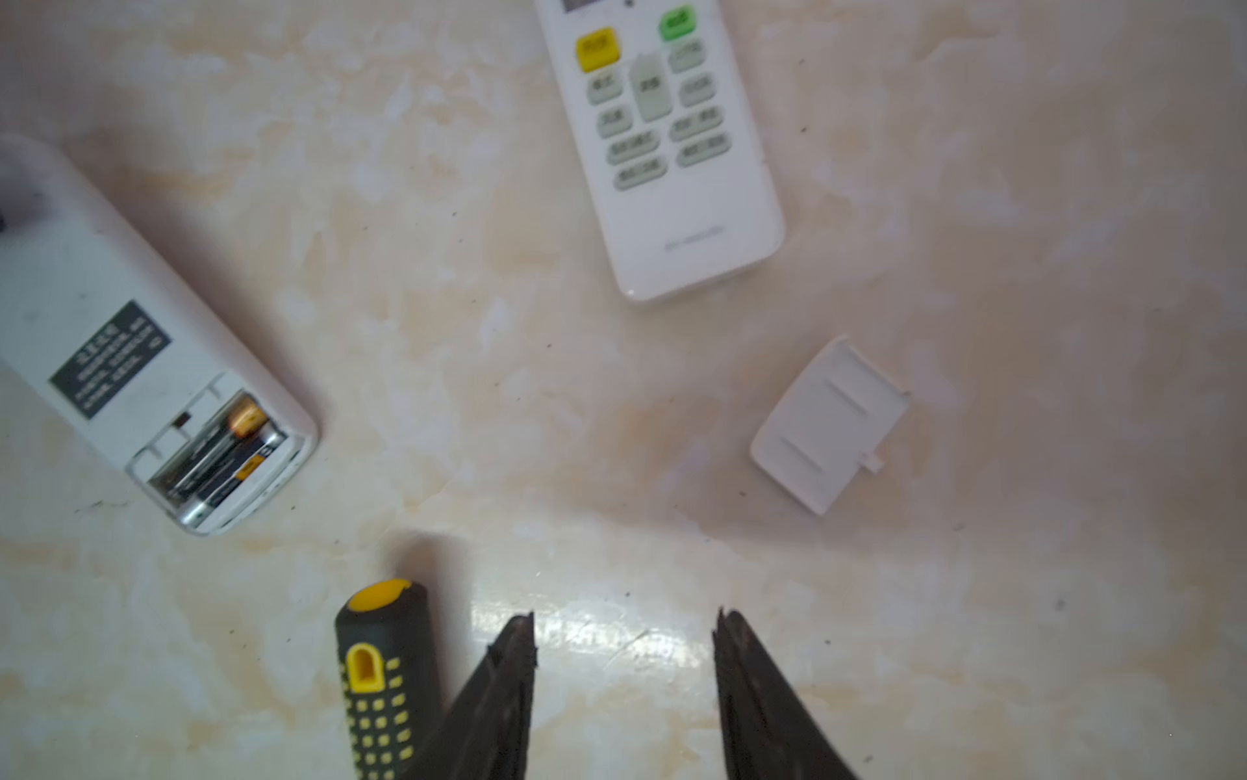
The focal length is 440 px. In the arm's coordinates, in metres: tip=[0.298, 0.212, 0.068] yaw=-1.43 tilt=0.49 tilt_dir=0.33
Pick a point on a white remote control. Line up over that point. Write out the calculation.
White remote control: at (134, 351)
Where the gripper would land: (632, 545)
Gap right in the picture ≈ -0.169 m
Gap up in the picture ≈ 0.064 m
Picture right, in the arm's axes = (cos(yaw), sin(yaw)) = (cos(-1.43), sin(-1.43)) = (0.140, -0.990)
Picture up, in the arm's axes = (-sin(yaw), cos(yaw)) = (0.990, 0.140)
Move = gap right · picture right + gap up · picture up = -0.169 · (0.140, -0.990) + 0.064 · (0.990, 0.140) = (0.040, 0.176) m
New position = tip + move = (0.298, 0.212) + (0.040, 0.176) = (0.338, 0.388) m
Length of the move = √(0.040² + 0.176²) = 0.180 m
Already lined up (within 0.02 m)? 0.180 ≥ 0.02, so no
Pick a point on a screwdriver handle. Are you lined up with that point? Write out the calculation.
Screwdriver handle: at (382, 676)
Where the gripper would land: (632, 545)
Gap right in the picture ≈ -0.077 m
Gap up in the picture ≈ -0.032 m
Picture right, in the arm's axes = (cos(yaw), sin(yaw)) = (cos(-1.43), sin(-1.43)) = (0.140, -0.990)
Picture up, in the arm's axes = (-sin(yaw), cos(yaw)) = (0.990, 0.140)
Move = gap right · picture right + gap up · picture up = -0.077 · (0.140, -0.990) + (-0.032) · (0.990, 0.140) = (-0.042, 0.072) m
New position = tip + move = (0.298, 0.212) + (-0.042, 0.072) = (0.256, 0.284) m
Length of the move = √((-0.042)² + 0.072²) = 0.083 m
Lined up (within 0.02 m)? 0.083 ≥ 0.02, so no
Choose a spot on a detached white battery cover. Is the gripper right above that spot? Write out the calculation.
Detached white battery cover: at (830, 425)
Where the gripper would land: (632, 545)
Gap right in the picture ≈ 0.067 m
Gap up in the picture ≈ 0.040 m
Picture right, in the arm's axes = (cos(yaw), sin(yaw)) = (cos(-1.43), sin(-1.43)) = (0.140, -0.990)
Picture up, in the arm's axes = (-sin(yaw), cos(yaw)) = (0.990, 0.140)
Move = gap right · picture right + gap up · picture up = 0.067 · (0.140, -0.990) + 0.040 · (0.990, 0.140) = (0.049, -0.061) m
New position = tip + move = (0.298, 0.212) + (0.049, -0.061) = (0.347, 0.151) m
Length of the move = √(0.049² + (-0.061)²) = 0.078 m
Lined up (within 0.02 m)? 0.078 ≥ 0.02, so no
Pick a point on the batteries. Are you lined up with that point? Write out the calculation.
Batteries: at (222, 452)
Where the gripper would land: (632, 545)
Gap right in the picture ≈ -0.141 m
Gap up in the picture ≈ 0.031 m
Picture right, in the arm's axes = (cos(yaw), sin(yaw)) = (cos(-1.43), sin(-1.43)) = (0.140, -0.990)
Picture up, in the arm's axes = (-sin(yaw), cos(yaw)) = (0.990, 0.140)
Move = gap right · picture right + gap up · picture up = -0.141 · (0.140, -0.990) + 0.031 · (0.990, 0.140) = (0.011, 0.144) m
New position = tip + move = (0.298, 0.212) + (0.011, 0.144) = (0.309, 0.356) m
Length of the move = √(0.011² + 0.144²) = 0.144 m
Lined up (within 0.02 m)? 0.144 ≥ 0.02, so no
